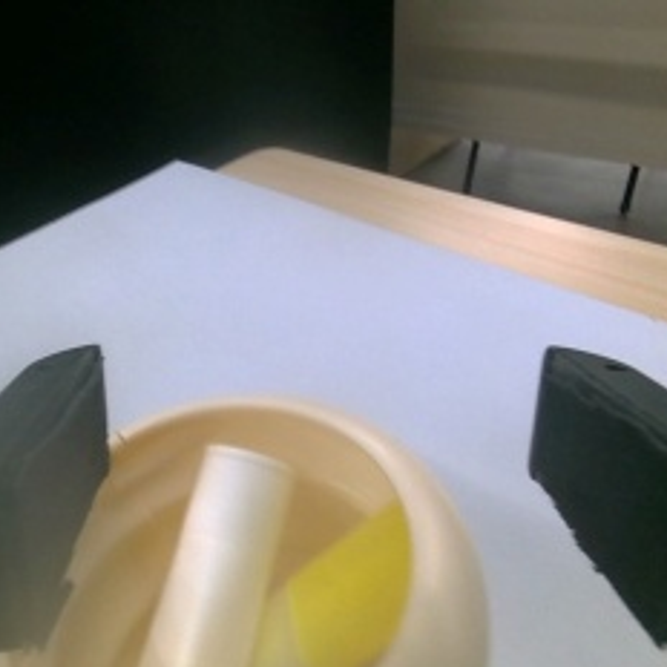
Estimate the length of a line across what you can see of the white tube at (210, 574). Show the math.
True size ≈ 2.2 cm
Edge pixels: (174, 565), (263, 589)
Size in the image = √((263 − 174)² + (589 − 565)²) = 92 px
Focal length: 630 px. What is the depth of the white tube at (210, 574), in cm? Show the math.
Depth = focal length × true size / size in the image = 630 × 2.2 / 92 = 15.1 cm
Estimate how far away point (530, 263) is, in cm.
38.3
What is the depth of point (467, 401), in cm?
27.1
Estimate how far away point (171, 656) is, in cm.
13.8
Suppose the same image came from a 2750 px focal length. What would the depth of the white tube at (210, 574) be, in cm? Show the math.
Depth = focal length × true size / size in the image = 2750 × 2.2 / 92 = 65.8 cm
